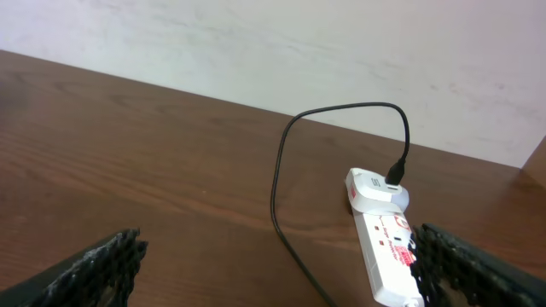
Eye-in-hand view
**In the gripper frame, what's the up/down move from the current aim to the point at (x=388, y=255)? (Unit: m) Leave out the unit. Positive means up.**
-0.152

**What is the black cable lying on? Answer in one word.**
Table

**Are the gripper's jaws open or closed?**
Open

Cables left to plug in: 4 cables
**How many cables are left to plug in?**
4 cables

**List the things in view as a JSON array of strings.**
["black cable", "white device with red markings", "brown wooden table", "white wall", "black gripper fingers"]

